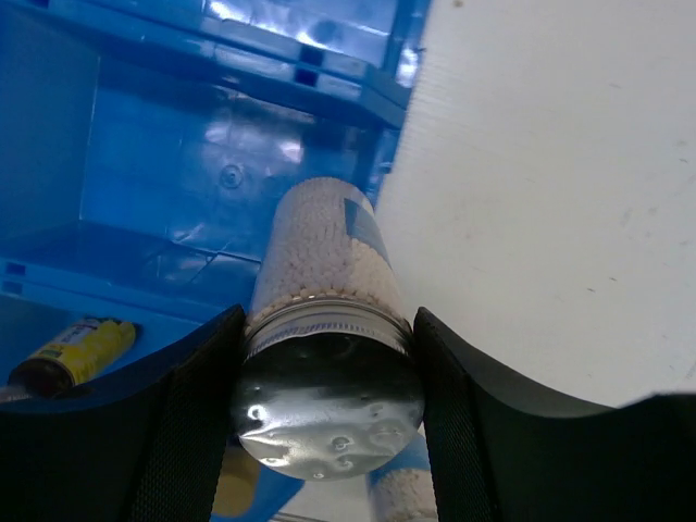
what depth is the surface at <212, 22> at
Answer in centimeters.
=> The z-distance from the camera to the surface at <212, 22> is 21.2 cm.
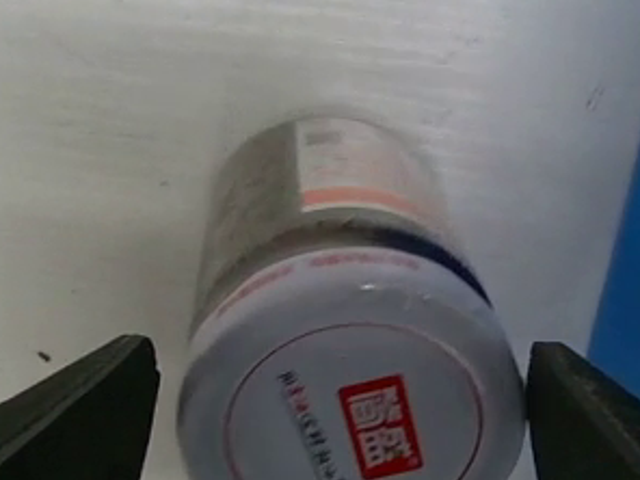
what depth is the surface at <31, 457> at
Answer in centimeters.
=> The z-distance from the camera to the surface at <31, 457> is 9.9 cm.
